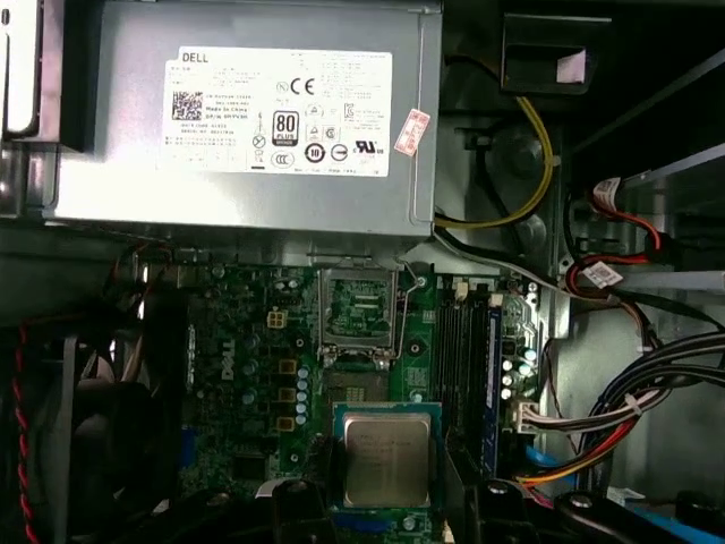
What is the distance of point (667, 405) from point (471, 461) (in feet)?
0.858

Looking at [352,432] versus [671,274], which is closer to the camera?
[352,432]

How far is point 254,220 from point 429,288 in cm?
16.3

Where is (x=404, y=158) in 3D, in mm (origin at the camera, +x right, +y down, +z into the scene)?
(15, -41, 152)

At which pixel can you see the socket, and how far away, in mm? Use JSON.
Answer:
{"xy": [357, 309], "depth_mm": 292}

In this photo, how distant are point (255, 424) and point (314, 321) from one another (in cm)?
7.8

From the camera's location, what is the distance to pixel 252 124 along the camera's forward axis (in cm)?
15.2

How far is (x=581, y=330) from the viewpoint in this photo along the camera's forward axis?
1.004ft

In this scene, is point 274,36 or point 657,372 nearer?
point 274,36

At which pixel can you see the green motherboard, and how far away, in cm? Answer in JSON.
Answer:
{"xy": [244, 375], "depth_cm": 29.3}

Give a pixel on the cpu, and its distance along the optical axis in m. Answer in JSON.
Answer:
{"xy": [386, 457], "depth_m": 0.150}

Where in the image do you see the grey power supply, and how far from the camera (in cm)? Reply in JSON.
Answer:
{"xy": [250, 112], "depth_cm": 15.2}

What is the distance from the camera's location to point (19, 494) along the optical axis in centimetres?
14.6

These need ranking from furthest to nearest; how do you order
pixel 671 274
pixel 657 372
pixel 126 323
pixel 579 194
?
1. pixel 579 194
2. pixel 657 372
3. pixel 126 323
4. pixel 671 274

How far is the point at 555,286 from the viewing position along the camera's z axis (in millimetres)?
280

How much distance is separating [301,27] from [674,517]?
35.0 cm

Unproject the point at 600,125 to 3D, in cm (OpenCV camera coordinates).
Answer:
(15.3, -9.7, 28.3)

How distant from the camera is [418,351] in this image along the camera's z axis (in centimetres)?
29.1

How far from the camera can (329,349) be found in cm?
28.8

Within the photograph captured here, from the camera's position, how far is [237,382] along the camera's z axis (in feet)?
0.961

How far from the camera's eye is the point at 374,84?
15.2cm
